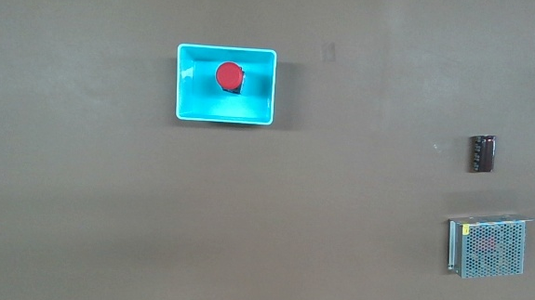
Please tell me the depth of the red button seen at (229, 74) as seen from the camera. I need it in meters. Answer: Estimated at 0.514 meters.
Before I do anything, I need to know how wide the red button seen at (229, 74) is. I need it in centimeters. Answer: The red button seen at (229, 74): about 3.9 centimeters.
